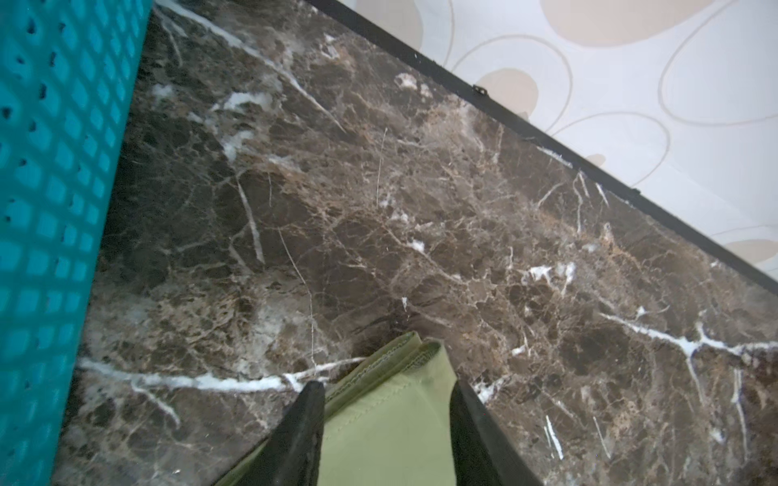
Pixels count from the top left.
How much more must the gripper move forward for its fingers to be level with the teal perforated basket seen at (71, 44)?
3.9cm.

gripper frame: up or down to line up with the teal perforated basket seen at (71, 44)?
Up.

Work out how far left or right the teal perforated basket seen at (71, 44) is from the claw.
Left 9.5cm.

